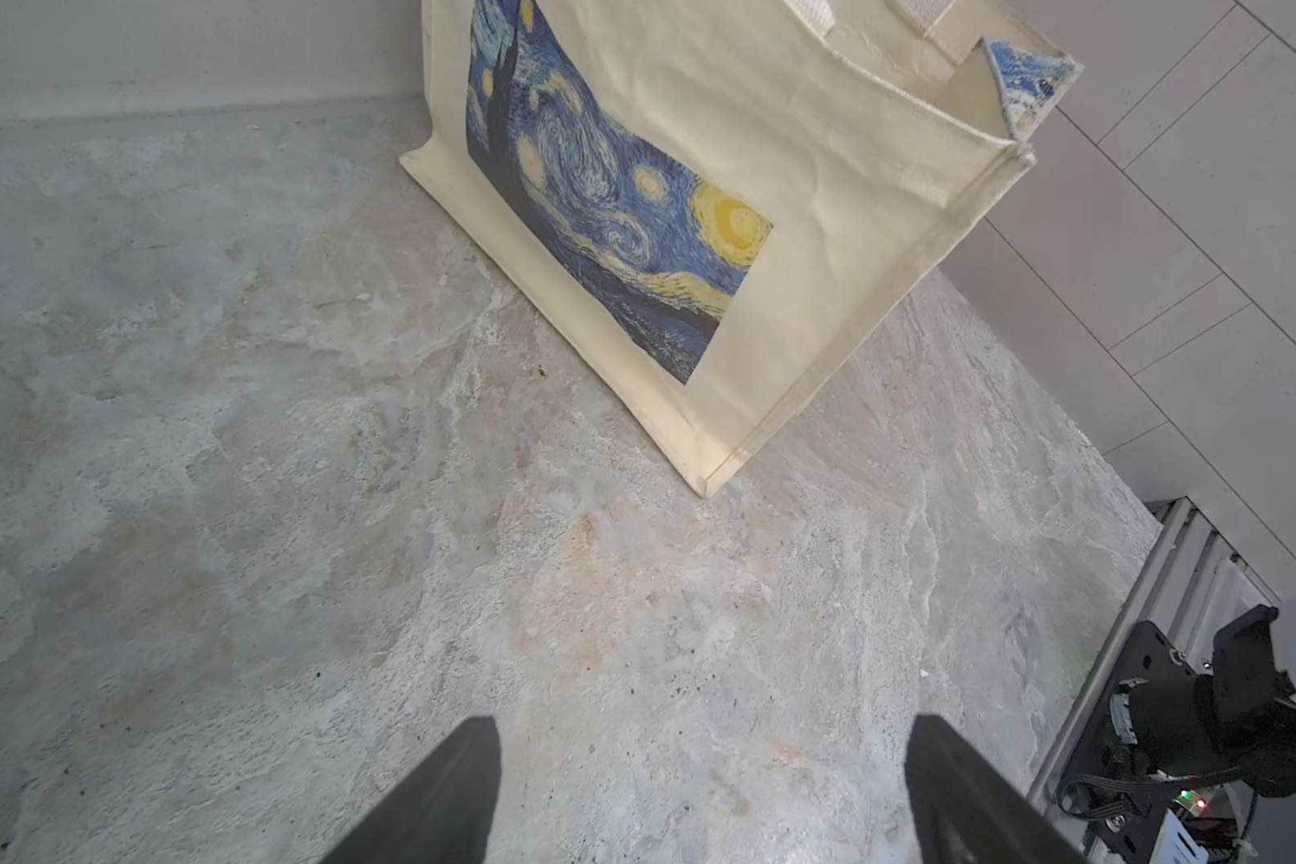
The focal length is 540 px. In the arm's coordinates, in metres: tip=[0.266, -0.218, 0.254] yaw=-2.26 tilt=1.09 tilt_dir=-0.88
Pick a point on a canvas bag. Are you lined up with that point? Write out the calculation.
Canvas bag: pixel (737, 107)
Where the gripper would land if lowered straight down: (541, 785)
Error right in the picture ≈ 0.015 m
Error up in the picture ≈ 0.215 m
Picture right, in the arm's axes = (cos(yaw), sin(yaw)) = (cos(-2.26), sin(-2.26)) = (-0.636, -0.772)
Picture up, in the arm's axes = (-sin(yaw), cos(yaw)) = (0.772, -0.636)
Move = error right × picture right + error up × picture up = 0.015 × (-0.636, -0.772) + 0.215 × (0.772, -0.636) = (0.156, -0.148) m
Target = tip + move = (0.266, -0.218) + (0.156, -0.148) = (0.422, -0.366) m
Distance to move = √(0.156² + (-0.148)²) = 0.215 m
Lined up (within 0.02 m)? 0.215 ≥ 0.02, so no
